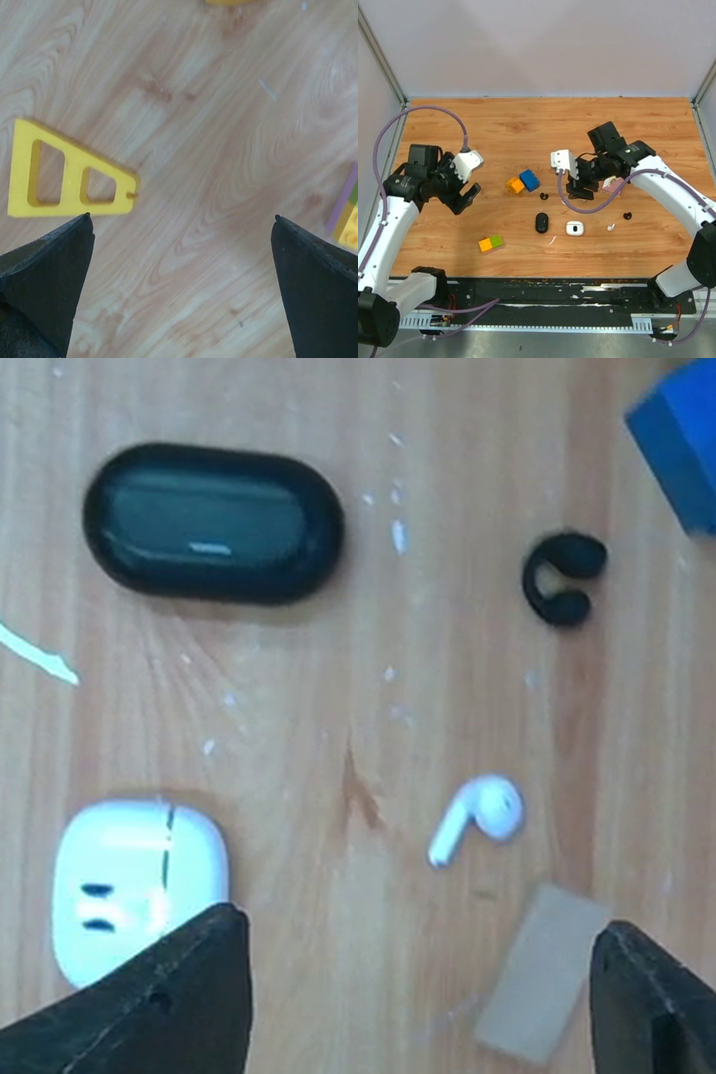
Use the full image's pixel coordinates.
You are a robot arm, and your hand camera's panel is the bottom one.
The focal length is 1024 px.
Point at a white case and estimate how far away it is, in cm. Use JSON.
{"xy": [134, 882], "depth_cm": 26.4}
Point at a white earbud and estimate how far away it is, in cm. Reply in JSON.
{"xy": [479, 813], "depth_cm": 29.0}
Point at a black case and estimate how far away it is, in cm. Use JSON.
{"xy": [213, 520], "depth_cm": 25.9}
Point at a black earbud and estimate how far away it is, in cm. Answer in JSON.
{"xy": [562, 575], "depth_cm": 29.3}
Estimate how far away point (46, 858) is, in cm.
28.4
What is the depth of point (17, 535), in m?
0.274
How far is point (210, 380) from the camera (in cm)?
27.6
